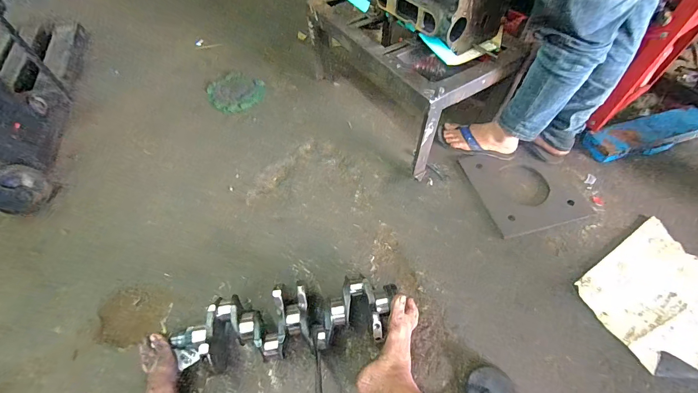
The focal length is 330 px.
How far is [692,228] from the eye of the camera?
100.2cm

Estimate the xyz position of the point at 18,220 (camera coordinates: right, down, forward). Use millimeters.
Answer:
(-979, 70, 971)

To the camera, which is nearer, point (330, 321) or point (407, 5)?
point (330, 321)

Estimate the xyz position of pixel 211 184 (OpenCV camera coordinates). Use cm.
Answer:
(-44.9, -4.1, 107.1)

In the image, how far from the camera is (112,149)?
1.15 meters

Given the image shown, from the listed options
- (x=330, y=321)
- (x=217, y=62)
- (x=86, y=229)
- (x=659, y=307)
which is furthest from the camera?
(x=217, y=62)

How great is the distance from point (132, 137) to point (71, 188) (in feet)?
0.82

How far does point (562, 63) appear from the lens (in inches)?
29.87

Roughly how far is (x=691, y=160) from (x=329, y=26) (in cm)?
133.5

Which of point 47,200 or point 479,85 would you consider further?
point 47,200

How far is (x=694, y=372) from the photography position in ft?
2.53

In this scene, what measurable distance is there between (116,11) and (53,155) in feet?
3.61

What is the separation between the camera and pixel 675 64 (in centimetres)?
125.7

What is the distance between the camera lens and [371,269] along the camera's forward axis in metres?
0.90

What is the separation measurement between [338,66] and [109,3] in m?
1.42

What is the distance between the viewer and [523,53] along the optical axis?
0.91 meters

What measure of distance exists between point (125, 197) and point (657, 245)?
1625 mm

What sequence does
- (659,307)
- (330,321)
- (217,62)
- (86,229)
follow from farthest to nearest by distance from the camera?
(217,62) → (86,229) → (659,307) → (330,321)

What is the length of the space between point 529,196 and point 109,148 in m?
1.43

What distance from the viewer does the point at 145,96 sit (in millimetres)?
1273

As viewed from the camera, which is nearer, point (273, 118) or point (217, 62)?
point (273, 118)

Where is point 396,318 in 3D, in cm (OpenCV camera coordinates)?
(10.4, 26.5, 71.4)

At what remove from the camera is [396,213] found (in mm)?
992
